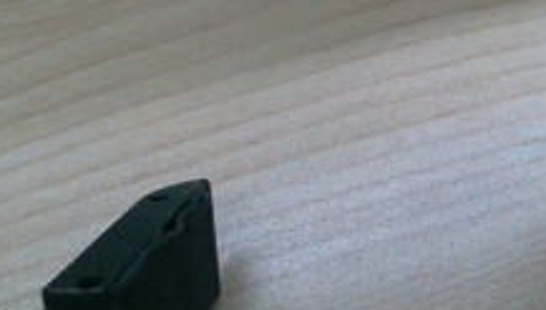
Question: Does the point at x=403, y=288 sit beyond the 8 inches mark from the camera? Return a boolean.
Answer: false

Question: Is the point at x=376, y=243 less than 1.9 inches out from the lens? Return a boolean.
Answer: false

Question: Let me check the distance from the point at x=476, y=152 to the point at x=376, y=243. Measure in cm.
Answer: 3.0

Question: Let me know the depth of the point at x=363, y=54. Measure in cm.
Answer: 13.0

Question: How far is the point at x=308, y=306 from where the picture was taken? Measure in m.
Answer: 0.100

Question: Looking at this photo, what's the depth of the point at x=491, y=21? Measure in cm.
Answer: 13.1

